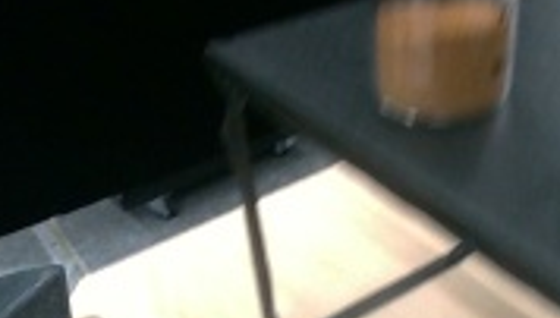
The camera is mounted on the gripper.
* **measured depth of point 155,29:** 109.0 cm
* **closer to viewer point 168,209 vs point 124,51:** point 124,51
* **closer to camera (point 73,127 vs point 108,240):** point 73,127
